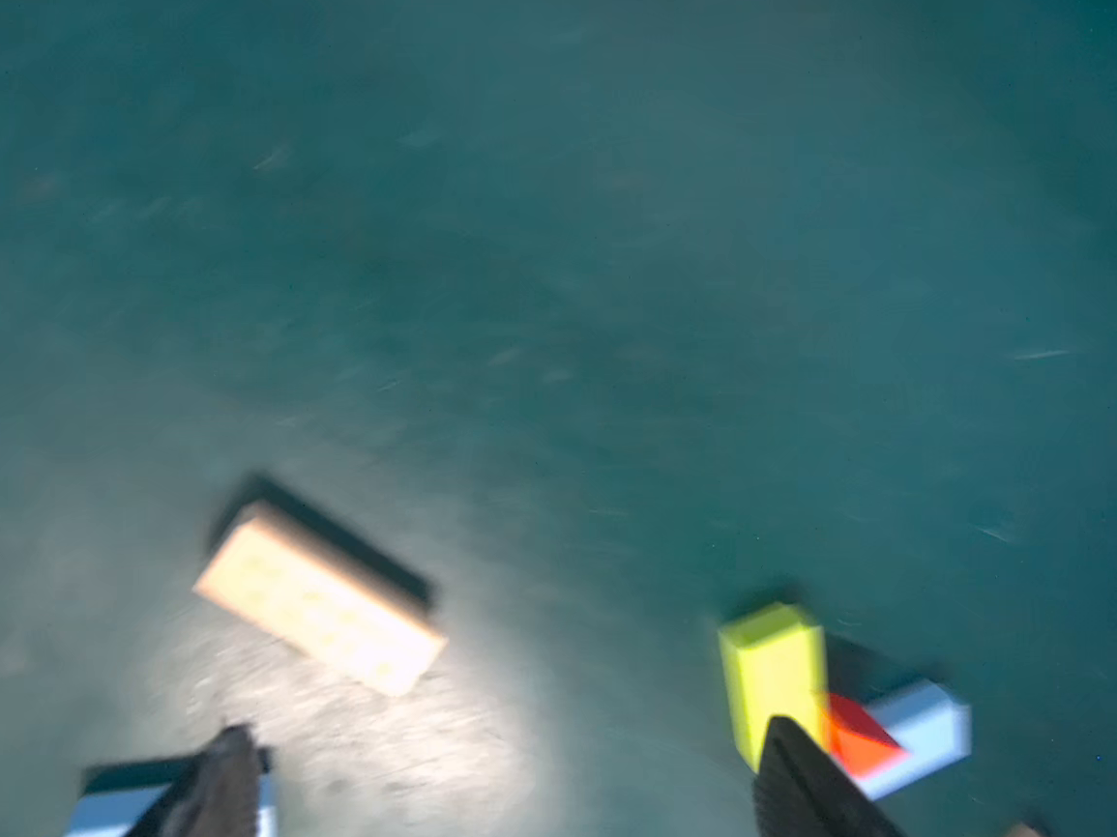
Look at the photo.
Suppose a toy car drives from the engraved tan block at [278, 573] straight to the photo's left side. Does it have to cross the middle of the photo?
No

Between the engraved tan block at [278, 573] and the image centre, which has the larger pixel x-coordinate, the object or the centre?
The centre

